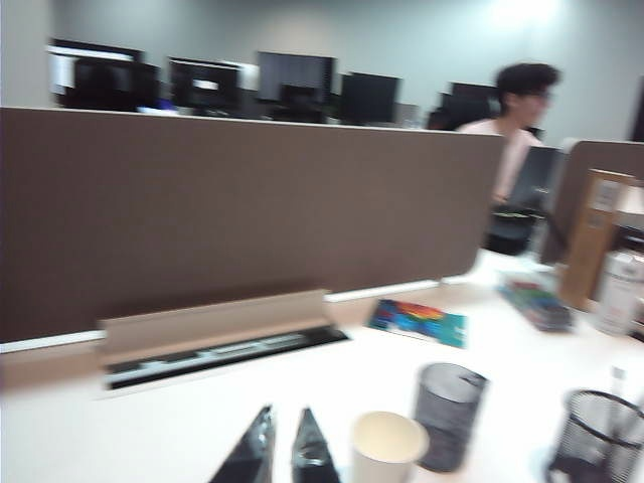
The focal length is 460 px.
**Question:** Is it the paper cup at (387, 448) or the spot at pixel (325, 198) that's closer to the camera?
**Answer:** Looks like the paper cup at (387, 448).

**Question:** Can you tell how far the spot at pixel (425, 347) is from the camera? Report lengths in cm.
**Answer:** Roughly 77.7 cm from the viewpoint.

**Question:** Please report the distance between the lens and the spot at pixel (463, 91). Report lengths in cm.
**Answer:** Roughly 413.2 cm.

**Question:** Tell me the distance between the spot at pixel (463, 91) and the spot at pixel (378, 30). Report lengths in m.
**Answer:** approx 1.386 m

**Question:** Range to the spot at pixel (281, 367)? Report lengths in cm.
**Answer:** I'd say 68.3 cm.

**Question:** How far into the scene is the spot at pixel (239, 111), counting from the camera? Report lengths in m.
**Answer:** The camera is 4.004 m from the spot at pixel (239, 111).

